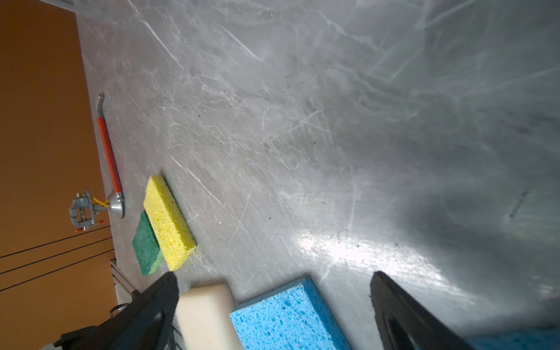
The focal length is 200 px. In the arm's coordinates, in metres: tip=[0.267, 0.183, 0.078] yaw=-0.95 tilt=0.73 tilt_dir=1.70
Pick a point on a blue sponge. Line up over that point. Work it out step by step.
Blue sponge: pixel (288, 318)
Where the gripper would land: (331, 232)
Error right in the image ≈ -0.029 m
Error up in the image ≈ -0.075 m
Image right, in the arm's axes = (cos(yaw), sin(yaw)) = (cos(-0.95), sin(-0.95)) = (0.582, -0.813)
Image up, in the arm's axes = (-sin(yaw), cos(yaw)) = (0.813, 0.582)
Move = error right × image right + error up × image up = -0.029 × (0.582, -0.813) + (-0.075) × (0.813, 0.582) = (-0.078, -0.020) m
Target = tip + move = (0.267, 0.183) + (-0.078, -0.020) = (0.189, 0.163) m
Distance to move = √((-0.078)² + (-0.020)²) = 0.081 m
Lined up before moving (within 0.02 m)? 0.081 ≥ 0.02, so no
